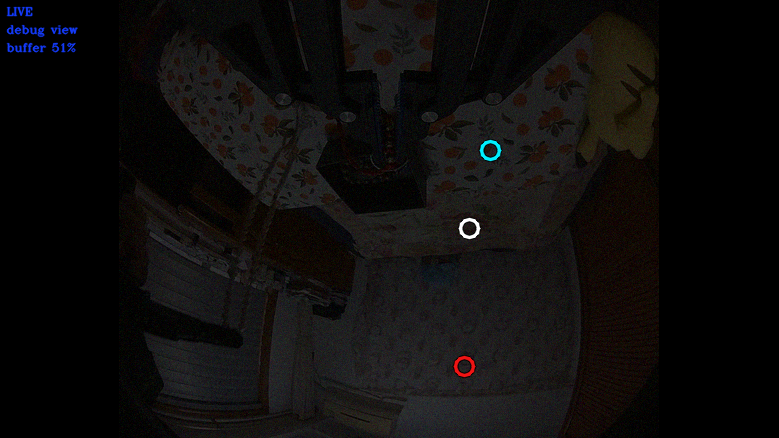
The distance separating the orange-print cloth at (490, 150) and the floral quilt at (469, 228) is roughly 0.9 m.
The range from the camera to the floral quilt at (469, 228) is 1.1 m.
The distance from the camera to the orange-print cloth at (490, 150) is 0.3 m.
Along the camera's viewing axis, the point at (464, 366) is 1.4 m out.
